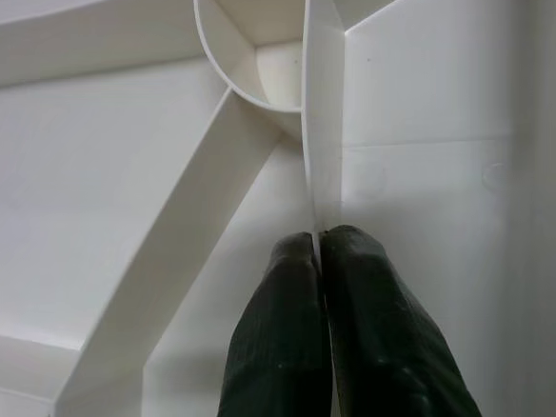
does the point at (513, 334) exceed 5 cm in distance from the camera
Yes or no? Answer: yes
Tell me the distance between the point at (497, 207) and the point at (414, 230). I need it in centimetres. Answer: 2.3 cm
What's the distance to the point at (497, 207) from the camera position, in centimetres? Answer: 10.4 cm
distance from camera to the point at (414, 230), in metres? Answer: 0.111 m
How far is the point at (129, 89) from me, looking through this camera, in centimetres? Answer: 16.2 cm
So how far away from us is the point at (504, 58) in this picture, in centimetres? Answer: 11.0 cm
